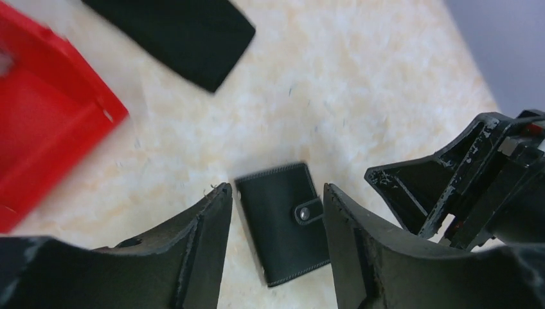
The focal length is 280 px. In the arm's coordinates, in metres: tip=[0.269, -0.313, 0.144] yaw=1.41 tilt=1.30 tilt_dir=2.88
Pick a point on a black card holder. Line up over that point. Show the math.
Black card holder: at (283, 207)
Spot straight below the gripper: (227, 227)
Gap right in the picture ≈ 0.050 m
Gap up in the picture ≈ 0.019 m
Picture right, in the arm's axes = (cos(yaw), sin(yaw)) = (cos(1.41), sin(1.41)) = (0.160, 0.987)
Picture up, in the arm's axes = (-sin(yaw), cos(yaw)) = (-0.987, 0.160)
Move = gap right × picture right + gap up × picture up = 0.050 × (0.160, 0.987) + 0.019 × (-0.987, 0.160) = (-0.011, 0.052) m
Target = tip + move = (0.269, -0.313) + (-0.011, 0.052) = (0.258, -0.261) m
Length of the move = √((-0.011)² + 0.052²) = 0.053 m
Lined up before the move (within 0.02 m)? 0.053 ≥ 0.02, so no
